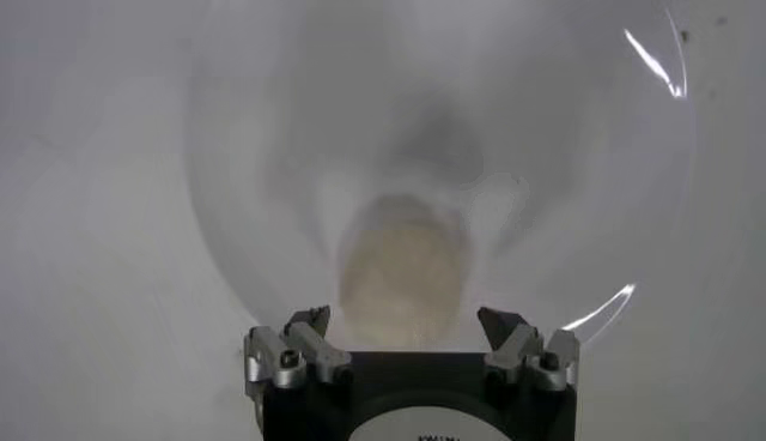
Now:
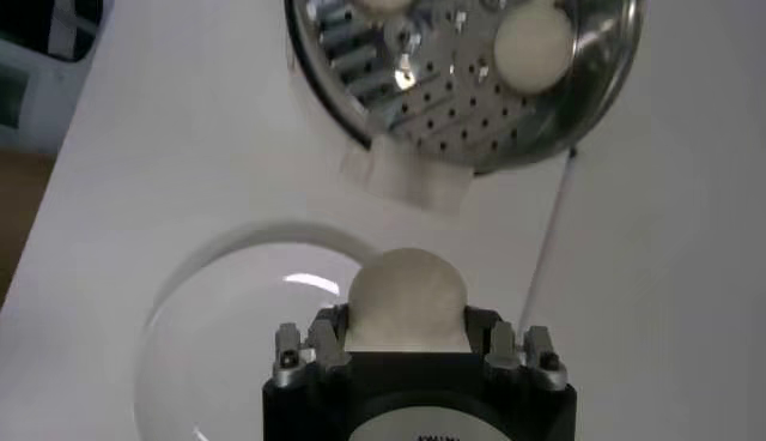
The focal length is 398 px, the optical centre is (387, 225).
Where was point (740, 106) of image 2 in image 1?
out of view
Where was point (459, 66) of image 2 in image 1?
out of view
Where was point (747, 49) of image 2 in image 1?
out of view
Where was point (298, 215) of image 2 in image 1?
out of view
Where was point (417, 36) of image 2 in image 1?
out of view
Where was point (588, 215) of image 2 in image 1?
out of view
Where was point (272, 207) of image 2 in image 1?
out of view
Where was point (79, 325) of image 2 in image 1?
[93, 94]
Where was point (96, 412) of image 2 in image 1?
[153, 240]
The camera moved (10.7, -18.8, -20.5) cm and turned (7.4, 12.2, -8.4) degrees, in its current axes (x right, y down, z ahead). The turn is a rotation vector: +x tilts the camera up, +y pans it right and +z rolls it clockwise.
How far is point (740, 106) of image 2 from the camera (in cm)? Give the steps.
In image 1: out of view, so can't triangulate
Estimated depth ≈ 66.2 cm
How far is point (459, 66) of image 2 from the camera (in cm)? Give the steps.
In image 1: out of view, so can't triangulate
Estimated depth ≈ 36.8 cm
